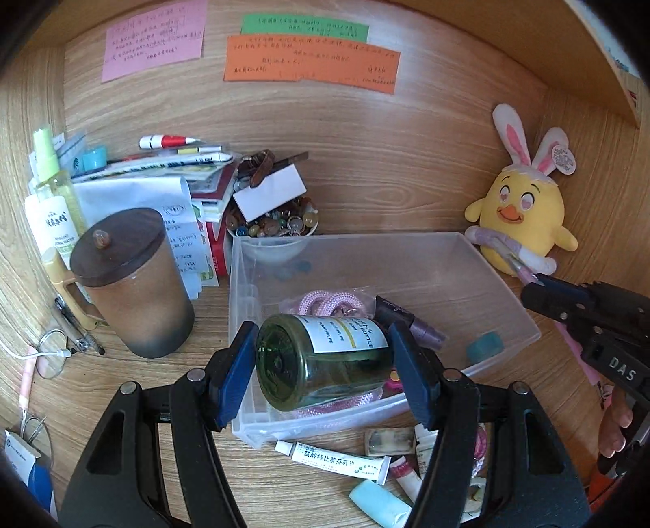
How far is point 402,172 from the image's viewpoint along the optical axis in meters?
0.338

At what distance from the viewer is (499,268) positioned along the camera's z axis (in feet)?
1.072

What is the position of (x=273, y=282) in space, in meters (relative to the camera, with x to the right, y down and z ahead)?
(-0.056, 0.022, 0.268)

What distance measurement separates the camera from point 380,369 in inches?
4.10

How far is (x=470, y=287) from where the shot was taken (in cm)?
25.8

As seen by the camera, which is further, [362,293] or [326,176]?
[326,176]

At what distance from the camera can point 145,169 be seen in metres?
0.171

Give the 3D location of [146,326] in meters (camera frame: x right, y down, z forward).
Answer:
(-0.141, 0.051, 0.156)

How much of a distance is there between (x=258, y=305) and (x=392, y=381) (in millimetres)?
147

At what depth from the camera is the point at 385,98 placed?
26.3 centimetres

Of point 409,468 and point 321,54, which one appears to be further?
point 321,54

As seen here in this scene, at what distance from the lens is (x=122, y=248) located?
0.426 ft

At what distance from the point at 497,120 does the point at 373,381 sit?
16.34 inches

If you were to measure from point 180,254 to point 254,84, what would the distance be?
0.209m

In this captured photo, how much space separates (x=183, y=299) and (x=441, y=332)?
249mm

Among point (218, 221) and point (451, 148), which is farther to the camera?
point (451, 148)

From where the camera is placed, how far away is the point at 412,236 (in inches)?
10.02

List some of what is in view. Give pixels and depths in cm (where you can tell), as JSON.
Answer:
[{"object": "desk", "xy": [152, 375], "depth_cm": 17.1}, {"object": "teal roll", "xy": [484, 345], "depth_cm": 19.9}, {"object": "dark purple tube", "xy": [410, 323]}, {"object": "yellow chick toy", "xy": [524, 215], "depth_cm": 27.1}, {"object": "pink cord", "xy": [325, 303]}, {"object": "green glass bottle", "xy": [321, 360]}]
